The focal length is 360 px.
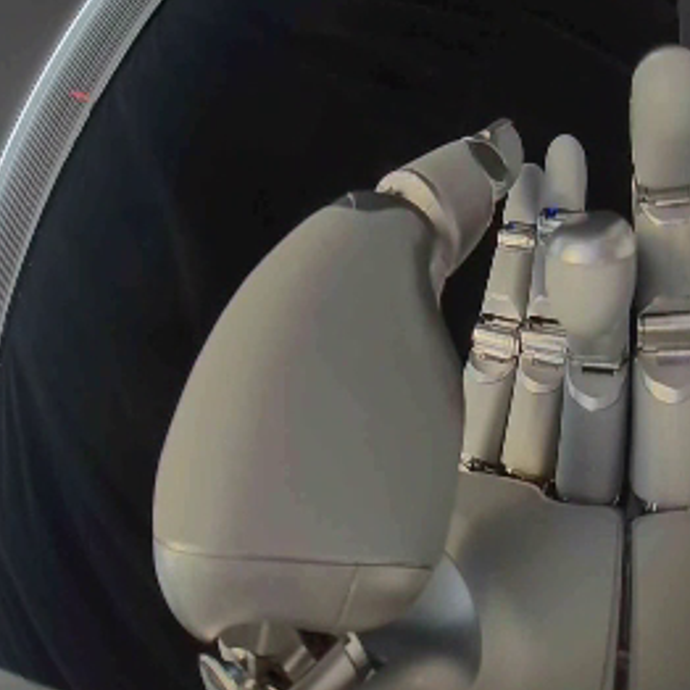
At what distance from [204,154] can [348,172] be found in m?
0.380

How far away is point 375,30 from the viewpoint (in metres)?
0.671

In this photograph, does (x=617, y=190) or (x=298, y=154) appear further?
(x=298, y=154)

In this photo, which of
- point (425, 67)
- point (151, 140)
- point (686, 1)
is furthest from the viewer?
point (151, 140)

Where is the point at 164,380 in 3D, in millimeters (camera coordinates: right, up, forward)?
(-389, -71, 746)

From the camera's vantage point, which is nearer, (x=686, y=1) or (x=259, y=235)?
(x=686, y=1)

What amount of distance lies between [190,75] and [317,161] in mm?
504

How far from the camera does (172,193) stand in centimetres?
79.6

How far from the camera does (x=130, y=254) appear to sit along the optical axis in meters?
0.822

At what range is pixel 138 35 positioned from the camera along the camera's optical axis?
0.975 m

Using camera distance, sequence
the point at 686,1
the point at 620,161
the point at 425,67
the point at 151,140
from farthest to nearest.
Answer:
the point at 151,140
the point at 425,67
the point at 620,161
the point at 686,1

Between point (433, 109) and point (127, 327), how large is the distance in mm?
786

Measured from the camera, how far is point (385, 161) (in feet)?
2.058

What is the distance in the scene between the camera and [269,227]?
692 millimetres

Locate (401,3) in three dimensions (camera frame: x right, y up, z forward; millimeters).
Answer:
(100, 618, 658)

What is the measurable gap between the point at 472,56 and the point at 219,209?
592 mm

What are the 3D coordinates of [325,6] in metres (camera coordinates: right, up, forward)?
(-0.083, 0.651, 0.725)

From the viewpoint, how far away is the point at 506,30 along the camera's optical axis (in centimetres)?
57.2

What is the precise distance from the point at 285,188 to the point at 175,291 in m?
0.306

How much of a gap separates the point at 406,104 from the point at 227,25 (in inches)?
23.71

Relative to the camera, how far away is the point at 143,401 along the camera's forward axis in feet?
2.507

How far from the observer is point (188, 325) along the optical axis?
29.00 inches
